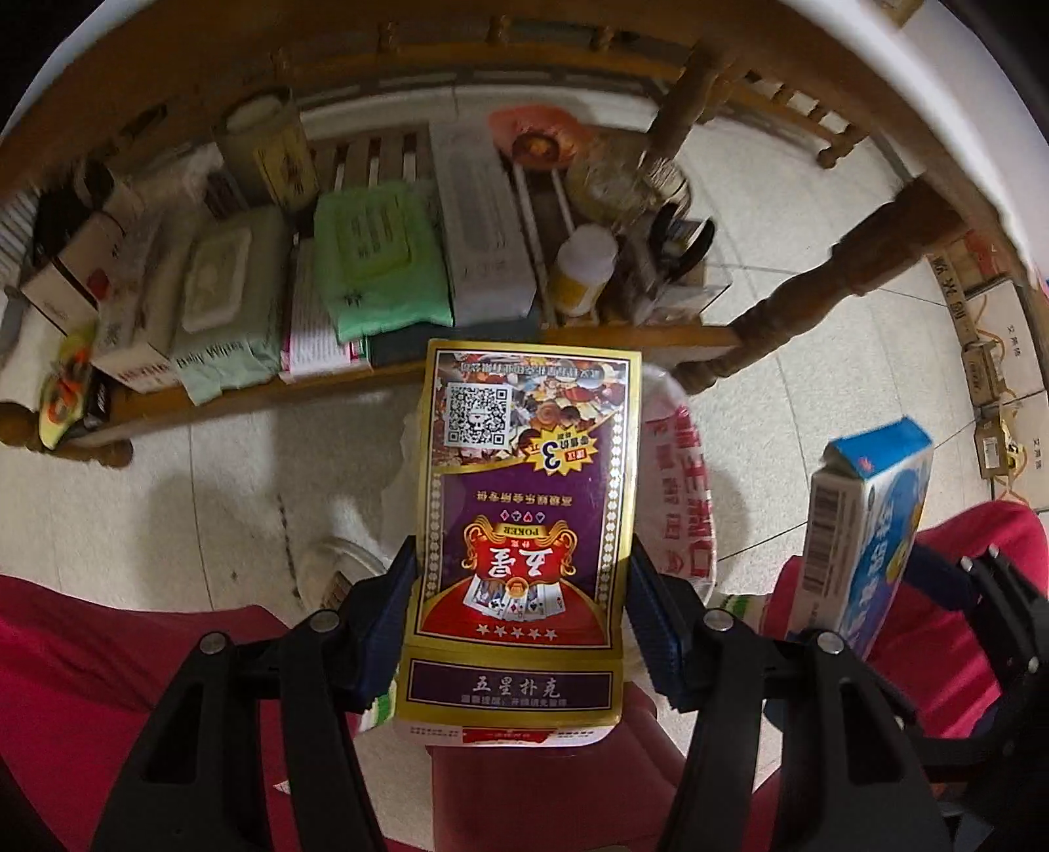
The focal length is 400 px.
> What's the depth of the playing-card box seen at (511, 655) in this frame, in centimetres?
9.1cm.
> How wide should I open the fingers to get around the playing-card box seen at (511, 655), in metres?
0.057m.
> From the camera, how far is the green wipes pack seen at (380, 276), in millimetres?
295mm.
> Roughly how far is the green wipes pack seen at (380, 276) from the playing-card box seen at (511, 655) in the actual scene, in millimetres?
298mm.
